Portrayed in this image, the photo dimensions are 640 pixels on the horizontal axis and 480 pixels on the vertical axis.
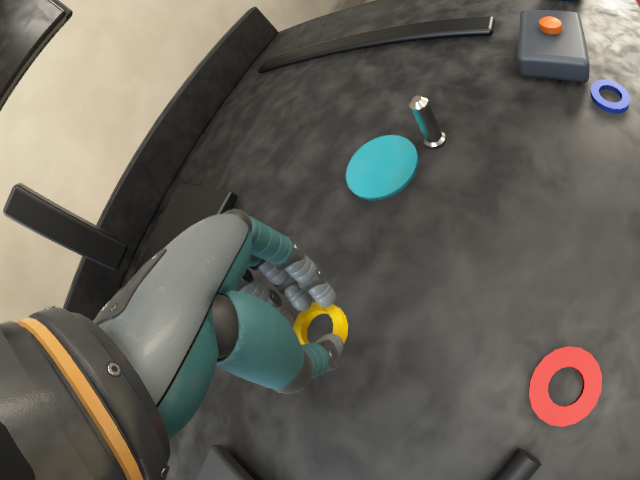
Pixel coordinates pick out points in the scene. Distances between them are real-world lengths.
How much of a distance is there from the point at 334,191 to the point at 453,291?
19.0cm

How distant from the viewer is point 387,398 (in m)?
0.235

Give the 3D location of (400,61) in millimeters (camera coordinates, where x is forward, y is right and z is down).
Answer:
(414, 125, -277)

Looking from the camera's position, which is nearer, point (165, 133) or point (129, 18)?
point (165, 133)

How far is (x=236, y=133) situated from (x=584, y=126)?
59.7cm

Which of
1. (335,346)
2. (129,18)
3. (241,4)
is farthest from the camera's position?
(241,4)

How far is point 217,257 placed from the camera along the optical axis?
4.11 inches

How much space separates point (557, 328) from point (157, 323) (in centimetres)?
25.4

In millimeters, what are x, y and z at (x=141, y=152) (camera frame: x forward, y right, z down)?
(617, -416, -204)

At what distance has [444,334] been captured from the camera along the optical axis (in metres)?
0.233

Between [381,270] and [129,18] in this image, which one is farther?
[129,18]

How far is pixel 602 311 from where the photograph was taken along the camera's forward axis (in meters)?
0.162

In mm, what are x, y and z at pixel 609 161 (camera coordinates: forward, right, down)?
(193, 272, -74)

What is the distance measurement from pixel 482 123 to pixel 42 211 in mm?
585

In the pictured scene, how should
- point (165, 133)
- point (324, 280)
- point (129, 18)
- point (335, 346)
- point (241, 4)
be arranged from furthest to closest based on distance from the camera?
point (241, 4), point (129, 18), point (165, 133), point (324, 280), point (335, 346)

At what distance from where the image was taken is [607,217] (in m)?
0.182

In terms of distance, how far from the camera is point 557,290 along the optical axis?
0.630ft

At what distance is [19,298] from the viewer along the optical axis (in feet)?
3.942

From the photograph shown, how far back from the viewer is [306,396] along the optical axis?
277mm

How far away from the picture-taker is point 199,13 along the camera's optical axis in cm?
161.9

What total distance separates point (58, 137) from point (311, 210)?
5.863 feet

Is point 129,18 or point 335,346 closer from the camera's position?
point 335,346

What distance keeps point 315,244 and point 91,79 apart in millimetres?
1873
